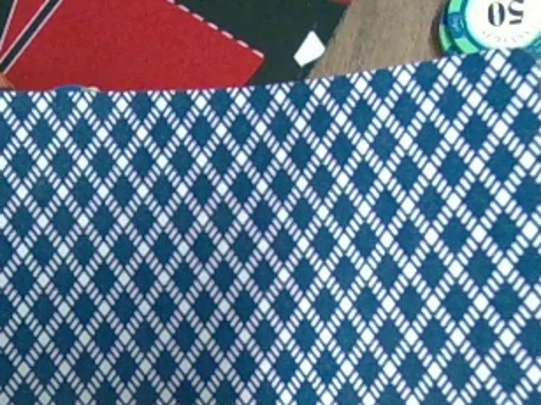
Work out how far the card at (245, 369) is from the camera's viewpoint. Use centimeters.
Maybe 6.4 cm.
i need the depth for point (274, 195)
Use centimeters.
6.6 cm.
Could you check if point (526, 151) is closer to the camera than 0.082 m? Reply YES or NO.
YES
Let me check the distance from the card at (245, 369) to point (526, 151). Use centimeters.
Somewhere around 3.2 cm.
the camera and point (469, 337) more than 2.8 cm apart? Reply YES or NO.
YES
